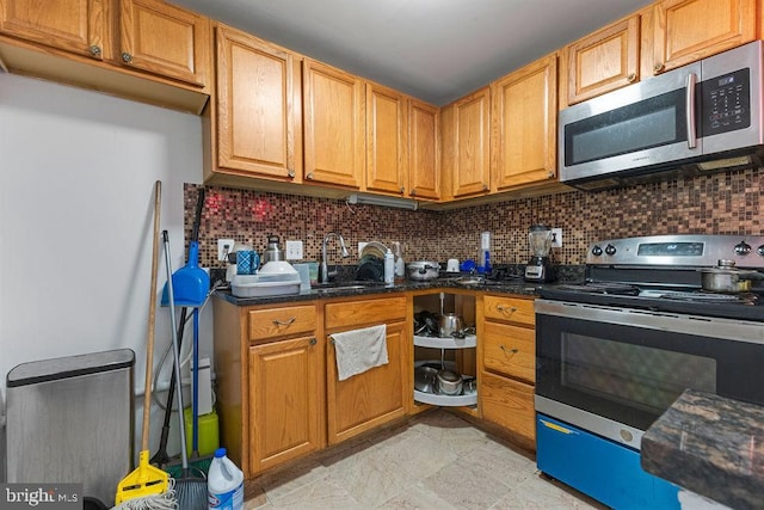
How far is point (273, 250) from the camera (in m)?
1.851
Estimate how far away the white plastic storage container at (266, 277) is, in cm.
163.8
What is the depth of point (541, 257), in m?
2.145
